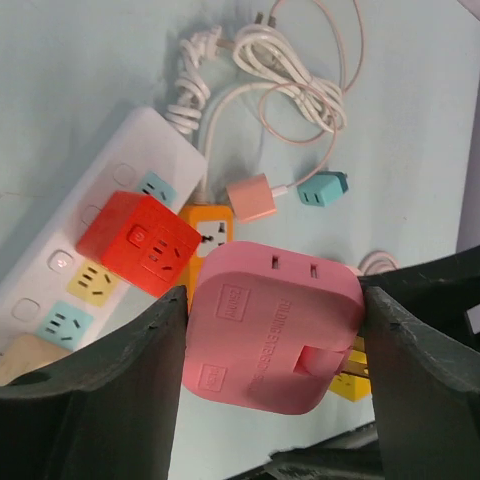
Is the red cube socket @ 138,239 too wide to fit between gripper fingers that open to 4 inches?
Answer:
No
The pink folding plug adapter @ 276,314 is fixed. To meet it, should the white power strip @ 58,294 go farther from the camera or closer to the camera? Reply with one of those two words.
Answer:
Closer
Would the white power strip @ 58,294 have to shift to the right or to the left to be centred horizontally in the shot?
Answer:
Right
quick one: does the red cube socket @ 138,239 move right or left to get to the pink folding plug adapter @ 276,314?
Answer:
Right
